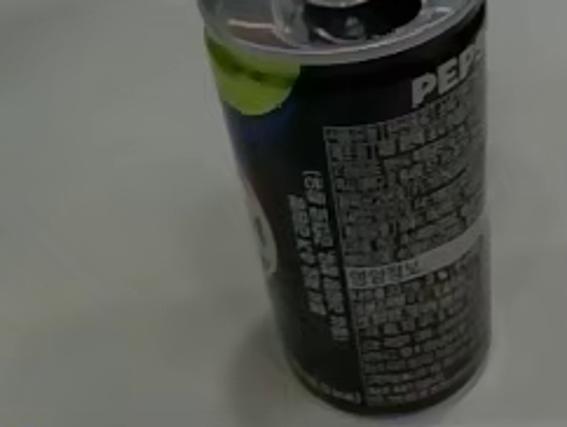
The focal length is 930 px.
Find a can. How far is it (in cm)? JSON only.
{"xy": [350, 83], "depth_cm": 15.1}
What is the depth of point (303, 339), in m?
0.203
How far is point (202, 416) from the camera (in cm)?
22.2
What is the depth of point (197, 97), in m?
0.321
